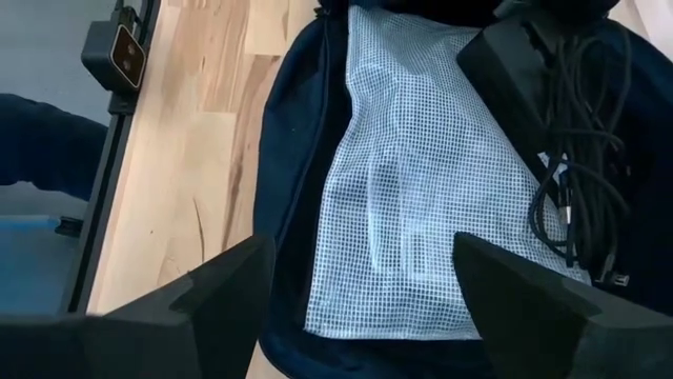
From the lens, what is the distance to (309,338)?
210mm

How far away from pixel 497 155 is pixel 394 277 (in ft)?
0.402

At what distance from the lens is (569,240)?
0.752 ft

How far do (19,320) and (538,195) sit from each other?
276 millimetres

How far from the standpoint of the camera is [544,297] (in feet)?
0.220

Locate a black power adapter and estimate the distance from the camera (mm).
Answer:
(526, 73), 267 mm

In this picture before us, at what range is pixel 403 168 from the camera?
242 mm

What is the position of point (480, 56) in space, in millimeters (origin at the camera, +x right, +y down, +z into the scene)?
(117, -109, 277)

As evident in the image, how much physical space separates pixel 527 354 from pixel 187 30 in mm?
410

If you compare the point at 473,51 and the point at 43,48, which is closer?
the point at 473,51

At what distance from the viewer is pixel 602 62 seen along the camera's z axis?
0.889 feet

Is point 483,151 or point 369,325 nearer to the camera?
point 369,325

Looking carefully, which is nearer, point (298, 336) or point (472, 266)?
point (472, 266)

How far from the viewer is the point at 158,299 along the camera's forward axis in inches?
2.48

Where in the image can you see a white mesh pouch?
[422,180]

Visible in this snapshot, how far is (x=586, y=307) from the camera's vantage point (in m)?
0.061

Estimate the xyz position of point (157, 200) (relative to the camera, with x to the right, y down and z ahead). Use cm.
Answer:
(-15.7, 0.9, 29.9)

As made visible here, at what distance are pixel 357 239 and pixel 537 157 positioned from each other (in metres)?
0.156

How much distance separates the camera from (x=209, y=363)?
2.43 inches
